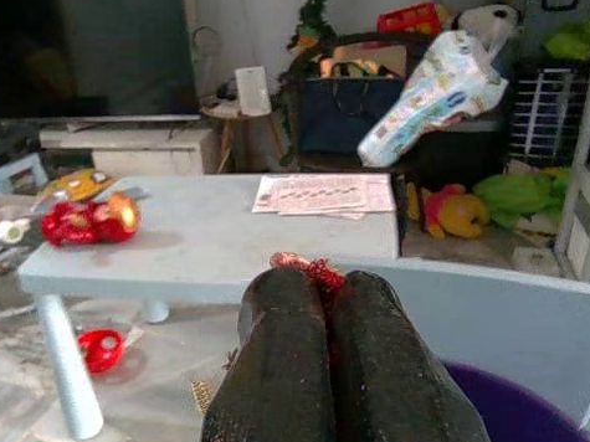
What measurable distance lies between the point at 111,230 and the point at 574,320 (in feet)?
2.646

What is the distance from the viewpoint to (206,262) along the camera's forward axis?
0.941m

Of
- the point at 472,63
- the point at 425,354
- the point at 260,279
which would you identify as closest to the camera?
the point at 425,354

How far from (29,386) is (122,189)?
591mm

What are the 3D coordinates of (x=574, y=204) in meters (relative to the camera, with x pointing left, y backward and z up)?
(-0.838, -1.527, 0.049)

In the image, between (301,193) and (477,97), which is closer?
(301,193)

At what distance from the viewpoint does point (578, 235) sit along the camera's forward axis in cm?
147.1

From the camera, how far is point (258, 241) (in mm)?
997

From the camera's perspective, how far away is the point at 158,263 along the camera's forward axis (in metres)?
0.945

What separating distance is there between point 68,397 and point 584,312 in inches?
40.05

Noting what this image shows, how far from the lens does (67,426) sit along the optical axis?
44.06 inches

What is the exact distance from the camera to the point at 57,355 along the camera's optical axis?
102.8cm

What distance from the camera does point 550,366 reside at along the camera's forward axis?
1.814 feet

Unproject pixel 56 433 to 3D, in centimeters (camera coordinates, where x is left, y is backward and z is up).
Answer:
(57.2, -116.0, -51.1)

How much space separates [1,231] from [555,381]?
4.887ft

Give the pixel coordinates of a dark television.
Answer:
(71, 35)

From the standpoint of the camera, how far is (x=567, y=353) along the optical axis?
54.4cm

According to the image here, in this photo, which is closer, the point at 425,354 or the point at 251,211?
the point at 425,354
